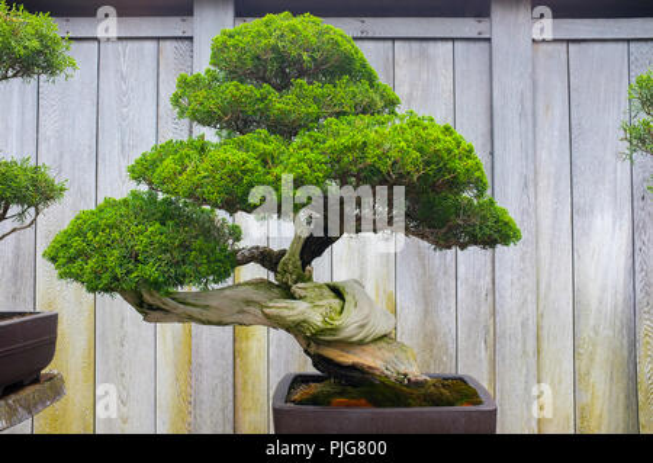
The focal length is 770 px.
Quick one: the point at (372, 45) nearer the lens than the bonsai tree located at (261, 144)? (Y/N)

N

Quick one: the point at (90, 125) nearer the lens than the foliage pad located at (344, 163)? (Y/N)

N

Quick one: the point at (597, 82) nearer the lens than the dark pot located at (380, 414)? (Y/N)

N

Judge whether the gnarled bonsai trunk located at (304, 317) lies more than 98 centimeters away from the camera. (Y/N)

Y

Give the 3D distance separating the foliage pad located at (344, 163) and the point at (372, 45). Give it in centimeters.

92 centimeters

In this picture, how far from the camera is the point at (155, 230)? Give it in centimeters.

157 centimeters

